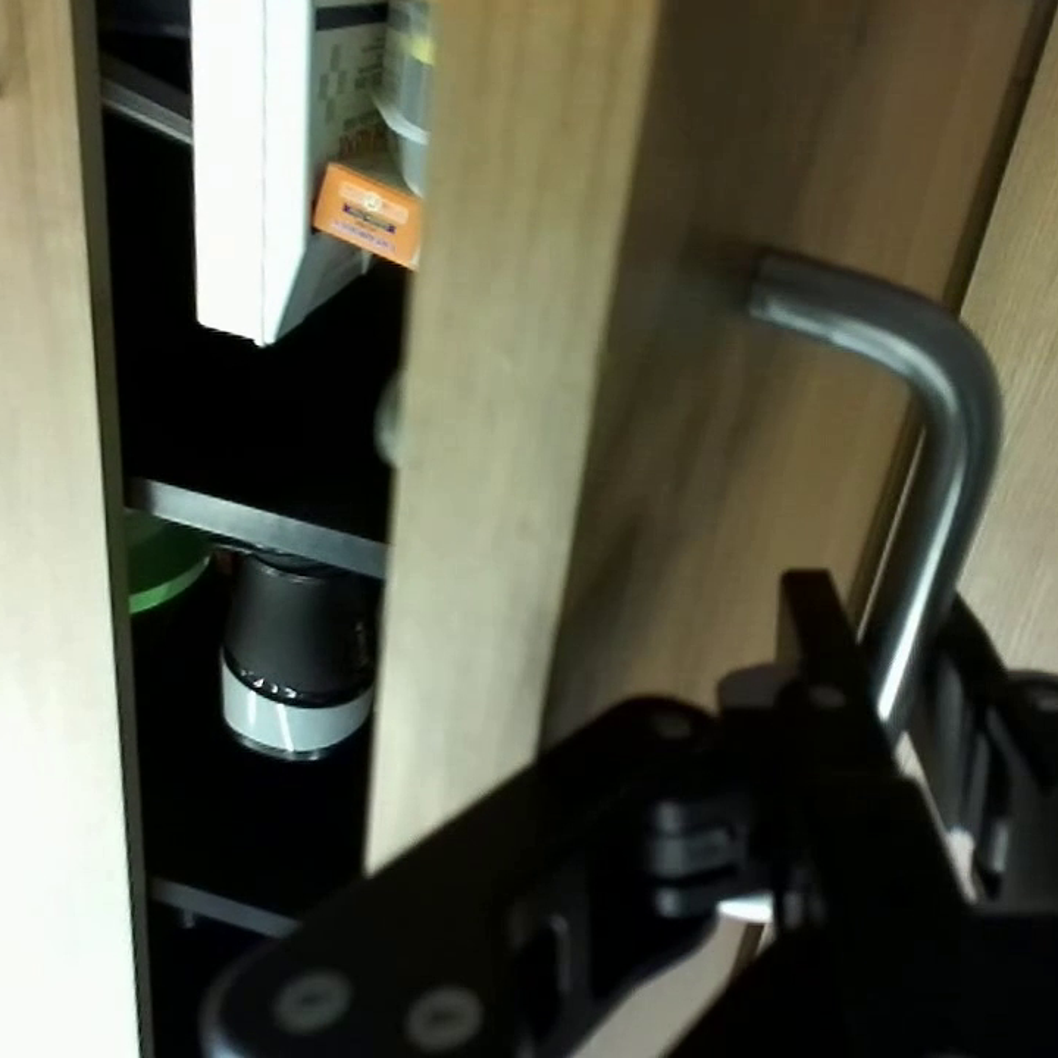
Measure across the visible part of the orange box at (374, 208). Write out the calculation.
Actual span: about 4.9 cm
Edges: (359, 246), (392, 165)
Apparent span = sqrt((392 - 359)^2 + (246 - 165)^2) = 87 px
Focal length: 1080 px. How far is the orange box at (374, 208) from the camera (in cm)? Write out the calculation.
Depth = focal length * actual span / apparent span = 1080 * 4.9 / 87 = 60.8 cm
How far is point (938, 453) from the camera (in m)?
0.14
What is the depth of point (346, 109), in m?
0.62
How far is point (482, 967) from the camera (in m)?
0.09
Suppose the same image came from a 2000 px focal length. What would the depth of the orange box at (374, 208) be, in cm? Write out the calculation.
Depth = focal length * actual span / apparent span = 2000 * 4.9 / 87 = 112.6 cm
